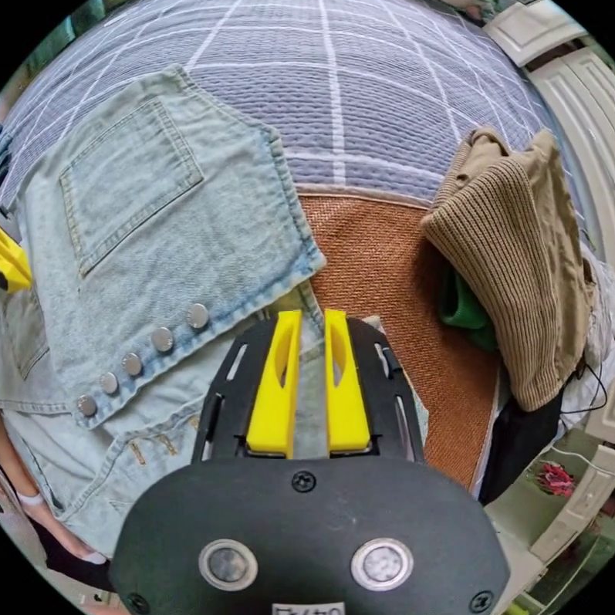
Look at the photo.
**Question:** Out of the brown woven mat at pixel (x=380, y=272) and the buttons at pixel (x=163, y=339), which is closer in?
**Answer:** buttons

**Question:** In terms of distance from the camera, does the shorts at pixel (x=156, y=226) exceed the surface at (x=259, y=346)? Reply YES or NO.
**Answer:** YES

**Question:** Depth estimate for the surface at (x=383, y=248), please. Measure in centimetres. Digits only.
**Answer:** 17

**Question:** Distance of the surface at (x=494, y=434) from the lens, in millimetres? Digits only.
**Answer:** 199

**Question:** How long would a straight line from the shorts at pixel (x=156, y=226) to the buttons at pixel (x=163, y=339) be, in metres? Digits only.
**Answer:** 0.09

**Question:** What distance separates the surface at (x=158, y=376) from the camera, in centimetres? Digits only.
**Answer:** 14

